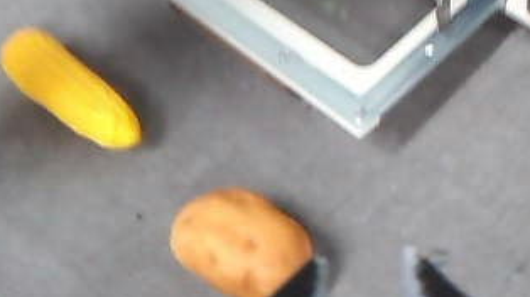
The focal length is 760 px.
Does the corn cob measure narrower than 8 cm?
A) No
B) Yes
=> B
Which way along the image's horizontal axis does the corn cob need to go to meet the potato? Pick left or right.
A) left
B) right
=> B
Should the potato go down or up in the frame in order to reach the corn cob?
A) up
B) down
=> A
